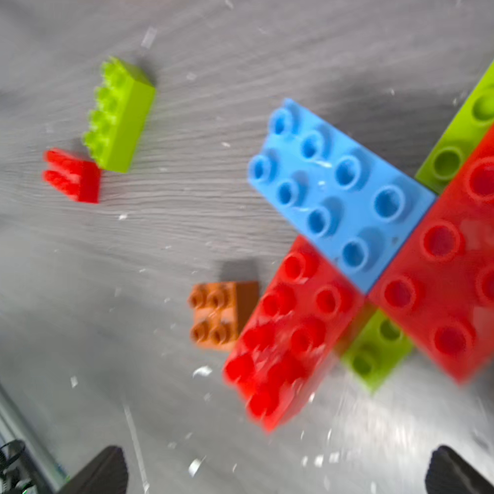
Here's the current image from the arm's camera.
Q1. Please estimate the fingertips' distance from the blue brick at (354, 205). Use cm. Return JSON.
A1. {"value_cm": 7.4}

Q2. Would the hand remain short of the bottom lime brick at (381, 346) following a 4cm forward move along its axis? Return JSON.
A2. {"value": false}

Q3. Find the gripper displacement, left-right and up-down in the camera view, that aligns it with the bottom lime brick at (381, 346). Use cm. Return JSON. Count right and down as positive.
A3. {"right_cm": 3.3, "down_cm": -1.5}

